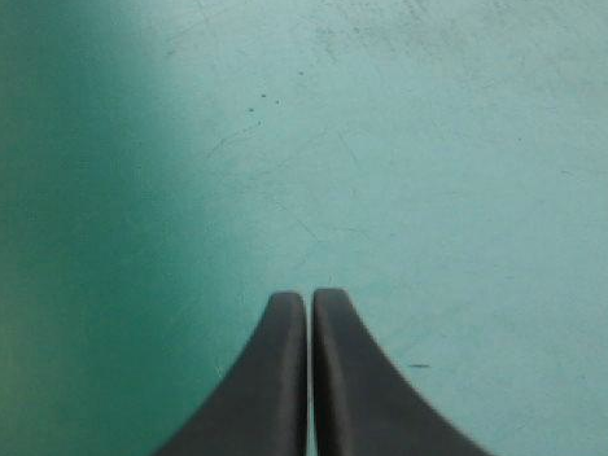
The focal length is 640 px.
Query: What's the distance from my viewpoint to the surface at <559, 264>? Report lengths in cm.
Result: 31.9
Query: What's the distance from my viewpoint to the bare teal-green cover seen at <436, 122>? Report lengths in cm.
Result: 37.4
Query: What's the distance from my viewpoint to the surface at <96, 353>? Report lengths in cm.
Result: 31.2
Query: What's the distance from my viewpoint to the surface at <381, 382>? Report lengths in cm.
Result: 8.6
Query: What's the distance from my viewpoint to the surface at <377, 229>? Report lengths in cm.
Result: 33.7
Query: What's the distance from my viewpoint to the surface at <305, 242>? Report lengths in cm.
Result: 33.5
